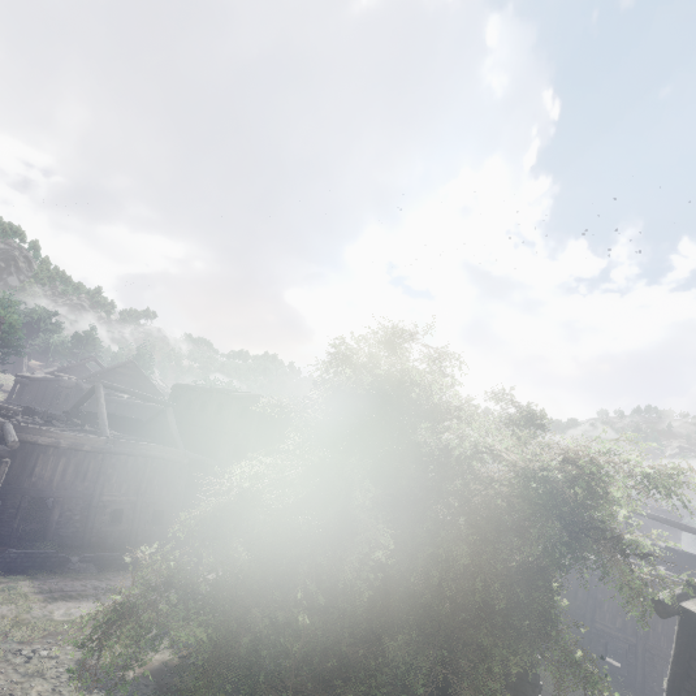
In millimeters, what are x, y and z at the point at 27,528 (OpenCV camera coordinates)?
(-17520, 10047, 22477)

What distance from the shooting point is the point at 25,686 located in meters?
10.6

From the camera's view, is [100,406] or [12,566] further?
[100,406]

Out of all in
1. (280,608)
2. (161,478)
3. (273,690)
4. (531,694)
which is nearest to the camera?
(273,690)

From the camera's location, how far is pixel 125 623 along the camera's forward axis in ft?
19.1

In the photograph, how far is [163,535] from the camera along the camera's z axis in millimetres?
25236

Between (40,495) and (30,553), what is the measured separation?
4010 mm

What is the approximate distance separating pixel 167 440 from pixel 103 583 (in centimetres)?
1149

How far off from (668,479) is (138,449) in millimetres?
25231

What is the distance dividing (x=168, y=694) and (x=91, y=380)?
3438 centimetres

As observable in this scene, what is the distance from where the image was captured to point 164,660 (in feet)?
43.7

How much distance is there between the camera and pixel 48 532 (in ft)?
69.0

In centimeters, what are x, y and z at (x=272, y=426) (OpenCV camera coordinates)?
(-639, 686, 3514)

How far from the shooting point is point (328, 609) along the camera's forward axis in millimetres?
8005

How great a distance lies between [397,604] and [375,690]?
216 cm

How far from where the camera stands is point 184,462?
26358 mm

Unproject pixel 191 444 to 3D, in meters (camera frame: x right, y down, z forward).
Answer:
(-11.79, 7.49, 31.28)

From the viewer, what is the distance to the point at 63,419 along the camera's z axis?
81.3 feet

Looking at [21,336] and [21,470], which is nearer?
[21,470]

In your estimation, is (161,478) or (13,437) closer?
(13,437)

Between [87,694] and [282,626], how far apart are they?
895 cm

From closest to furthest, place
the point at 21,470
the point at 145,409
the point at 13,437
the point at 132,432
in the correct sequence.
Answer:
the point at 13,437
the point at 21,470
the point at 132,432
the point at 145,409

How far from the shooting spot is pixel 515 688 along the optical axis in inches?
562
